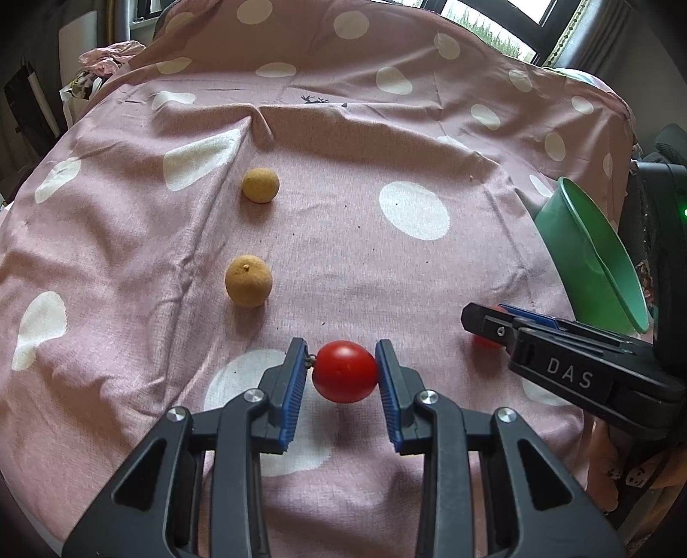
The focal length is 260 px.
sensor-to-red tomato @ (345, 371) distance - 100 mm
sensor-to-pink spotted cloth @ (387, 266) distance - 177 mm
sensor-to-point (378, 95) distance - 330 mm
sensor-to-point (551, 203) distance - 207 mm
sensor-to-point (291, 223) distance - 177 mm
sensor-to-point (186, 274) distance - 111 mm
